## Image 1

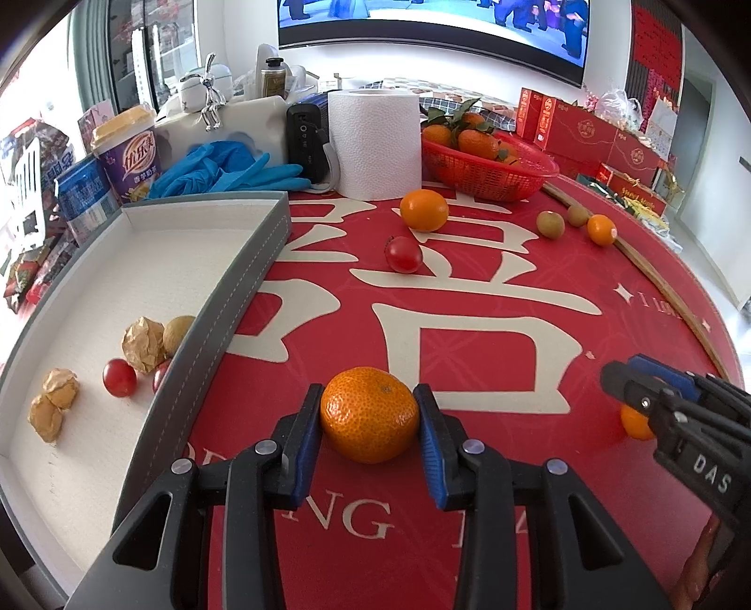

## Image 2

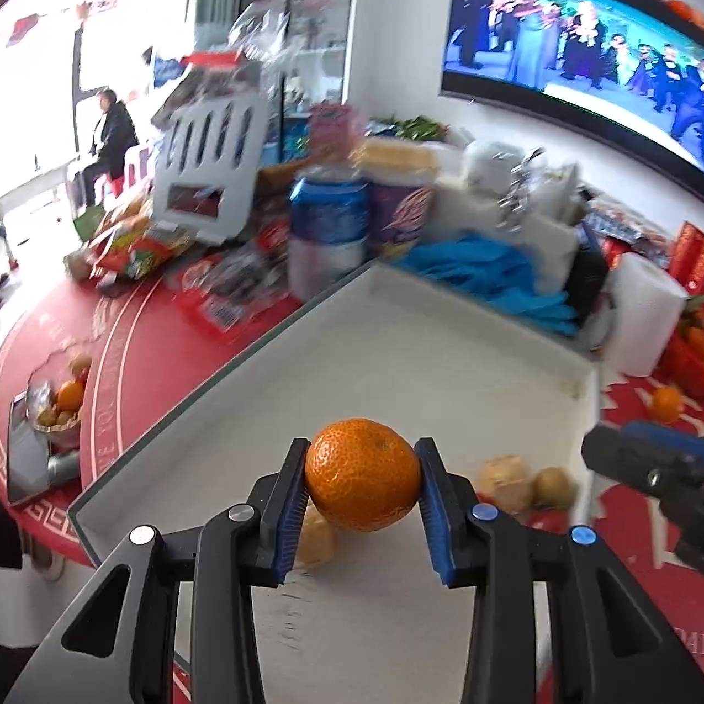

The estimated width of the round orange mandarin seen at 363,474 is 3 cm.
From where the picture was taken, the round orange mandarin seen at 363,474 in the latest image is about 9 cm away.
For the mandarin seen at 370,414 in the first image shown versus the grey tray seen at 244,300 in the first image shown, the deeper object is the grey tray.
